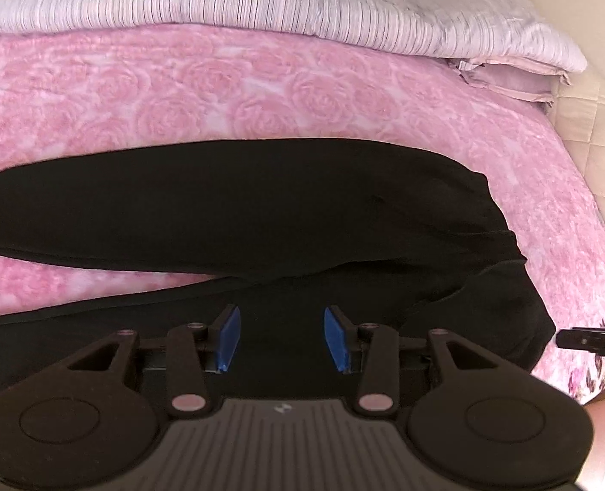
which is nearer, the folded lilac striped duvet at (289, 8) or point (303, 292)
Point (303, 292).
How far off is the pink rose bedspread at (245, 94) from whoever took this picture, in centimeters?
About 50.3cm.
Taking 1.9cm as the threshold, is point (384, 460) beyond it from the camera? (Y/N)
Y.
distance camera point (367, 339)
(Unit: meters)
About 0.100m.
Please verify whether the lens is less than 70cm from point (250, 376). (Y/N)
Y.
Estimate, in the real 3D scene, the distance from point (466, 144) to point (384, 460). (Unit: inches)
About 27.3in.
